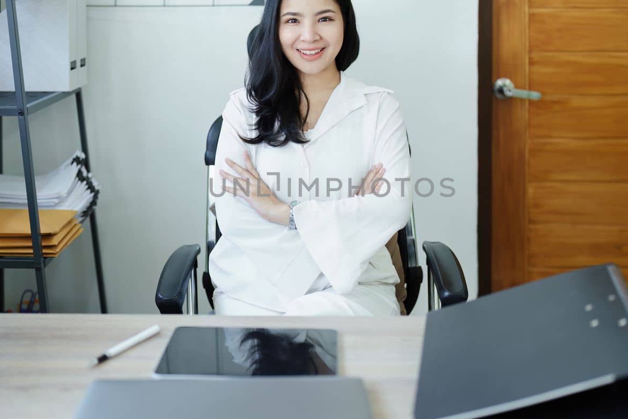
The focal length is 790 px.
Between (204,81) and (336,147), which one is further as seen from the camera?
(204,81)

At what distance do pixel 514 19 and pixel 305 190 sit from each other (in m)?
1.12

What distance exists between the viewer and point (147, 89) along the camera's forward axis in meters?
2.62

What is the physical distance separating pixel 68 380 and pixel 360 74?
183cm

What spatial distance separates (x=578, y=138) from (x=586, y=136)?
29 millimetres

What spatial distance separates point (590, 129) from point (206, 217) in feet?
4.36

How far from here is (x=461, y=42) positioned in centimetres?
257

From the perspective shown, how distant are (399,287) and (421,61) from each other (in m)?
0.93

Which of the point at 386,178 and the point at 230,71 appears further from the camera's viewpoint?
the point at 230,71

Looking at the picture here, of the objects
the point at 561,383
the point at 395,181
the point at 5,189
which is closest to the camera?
the point at 561,383

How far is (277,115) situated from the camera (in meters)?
1.96

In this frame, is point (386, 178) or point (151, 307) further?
point (151, 307)

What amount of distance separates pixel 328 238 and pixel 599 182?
130cm

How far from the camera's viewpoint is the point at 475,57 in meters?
2.58

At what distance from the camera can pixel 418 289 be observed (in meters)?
1.99

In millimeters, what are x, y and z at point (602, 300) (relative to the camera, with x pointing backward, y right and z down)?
(-826, 305, 96)

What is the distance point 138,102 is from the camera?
8.63ft

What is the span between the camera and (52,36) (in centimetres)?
231

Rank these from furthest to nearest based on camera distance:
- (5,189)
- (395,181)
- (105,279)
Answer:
(105,279) → (5,189) → (395,181)

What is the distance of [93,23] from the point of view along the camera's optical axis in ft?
8.44

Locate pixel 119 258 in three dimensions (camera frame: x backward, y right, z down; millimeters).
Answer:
(-2740, -674, 169)

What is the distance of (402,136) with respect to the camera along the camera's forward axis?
1.97 metres

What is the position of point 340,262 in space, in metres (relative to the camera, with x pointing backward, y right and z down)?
(-1.77, 0.06, 0.12)
